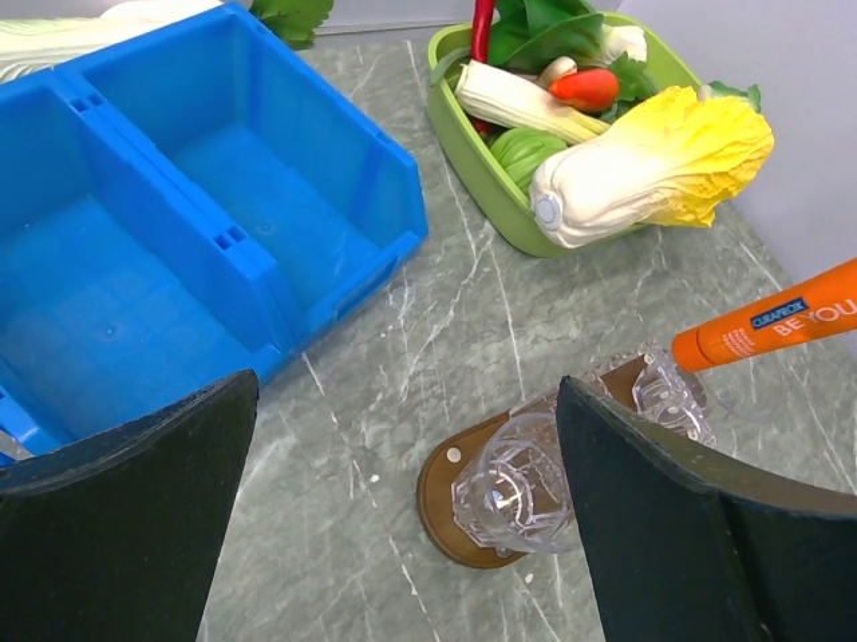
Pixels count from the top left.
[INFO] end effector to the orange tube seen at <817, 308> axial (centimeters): 10.2
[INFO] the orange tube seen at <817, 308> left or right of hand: right
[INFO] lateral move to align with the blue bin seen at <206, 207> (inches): 5.4 to the left
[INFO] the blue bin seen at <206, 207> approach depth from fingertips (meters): 0.186
